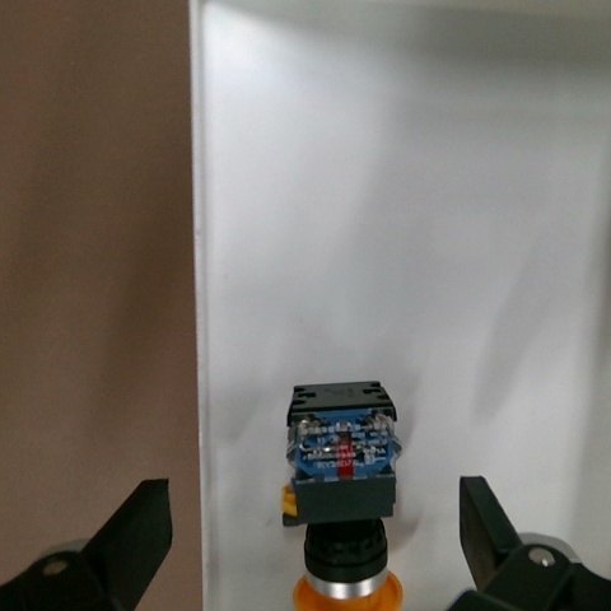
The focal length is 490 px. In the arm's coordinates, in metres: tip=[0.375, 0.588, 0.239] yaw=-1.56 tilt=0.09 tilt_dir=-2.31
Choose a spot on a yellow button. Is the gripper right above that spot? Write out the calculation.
Yellow button: pixel (343, 489)
Spot straight below the gripper: (315, 486)
Gap right in the picture ≈ 0.008 m
Gap up in the picture ≈ 0.004 m
Picture right, in the arm's axes = (cos(yaw), sin(yaw)) = (cos(-1.56), sin(-1.56)) = (0.011, -1.000)
Picture up, in the arm's axes = (-sin(yaw), cos(yaw)) = (1.000, 0.011)
Move = gap right * picture right + gap up * picture up = 0.008 * (0.011, -1.000) + 0.004 * (1.000, 0.011) = (0.004, -0.008) m
Target = tip + move = (0.375, 0.588) + (0.004, -0.008) = (0.379, 0.580) m
Length of the move = sqrt(0.004^2 + (-0.008)^2) = 0.009 m
Lined up (within 0.02 m)? 0.009 < 0.02, so yes
